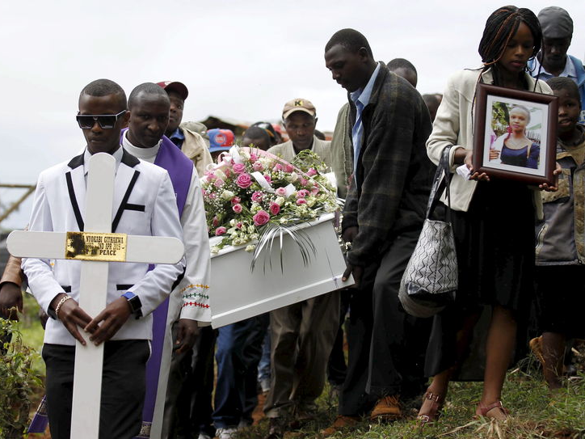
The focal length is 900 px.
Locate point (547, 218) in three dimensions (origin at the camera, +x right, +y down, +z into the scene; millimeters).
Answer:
(1686, -5, 5924)

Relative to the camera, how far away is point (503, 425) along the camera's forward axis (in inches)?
177

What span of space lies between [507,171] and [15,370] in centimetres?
305

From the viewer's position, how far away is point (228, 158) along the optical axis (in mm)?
6355

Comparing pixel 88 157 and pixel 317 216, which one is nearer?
pixel 88 157

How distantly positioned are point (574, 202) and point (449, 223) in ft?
5.00

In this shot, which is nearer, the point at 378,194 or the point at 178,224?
the point at 178,224

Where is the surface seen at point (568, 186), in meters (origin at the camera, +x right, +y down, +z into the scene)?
(1.82, -0.22, 5.90)

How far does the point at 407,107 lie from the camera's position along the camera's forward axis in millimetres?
5783

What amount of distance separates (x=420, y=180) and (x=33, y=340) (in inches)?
349

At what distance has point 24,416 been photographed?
5.53 m

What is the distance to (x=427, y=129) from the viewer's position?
5911 mm

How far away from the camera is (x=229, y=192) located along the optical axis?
6.16 m

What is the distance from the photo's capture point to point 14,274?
5400 millimetres

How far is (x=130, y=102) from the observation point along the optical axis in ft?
18.3

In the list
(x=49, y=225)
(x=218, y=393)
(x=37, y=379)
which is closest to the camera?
(x=49, y=225)

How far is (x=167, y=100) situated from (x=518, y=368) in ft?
10.3

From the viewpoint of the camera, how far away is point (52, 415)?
167 inches

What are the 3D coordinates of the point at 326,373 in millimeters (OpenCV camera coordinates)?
(313, 1406, 8177)

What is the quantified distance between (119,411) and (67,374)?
30 centimetres

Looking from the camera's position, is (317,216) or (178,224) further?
(317,216)

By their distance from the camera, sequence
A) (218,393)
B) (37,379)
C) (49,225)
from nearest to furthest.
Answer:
(49,225) < (37,379) < (218,393)

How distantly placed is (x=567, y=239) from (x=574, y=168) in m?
0.48
